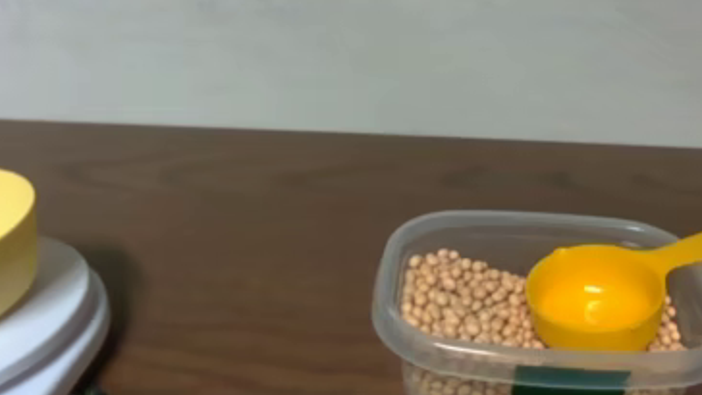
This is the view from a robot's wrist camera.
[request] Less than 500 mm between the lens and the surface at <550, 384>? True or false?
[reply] True.
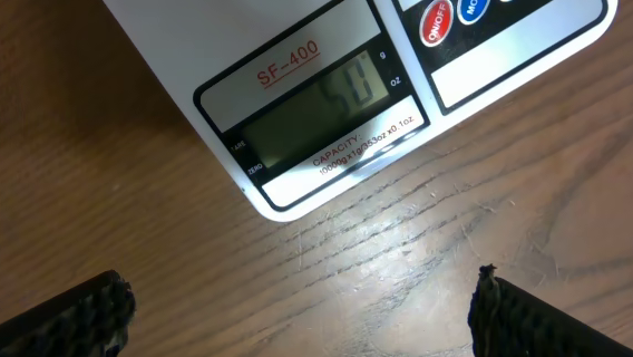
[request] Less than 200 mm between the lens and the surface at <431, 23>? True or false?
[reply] True.
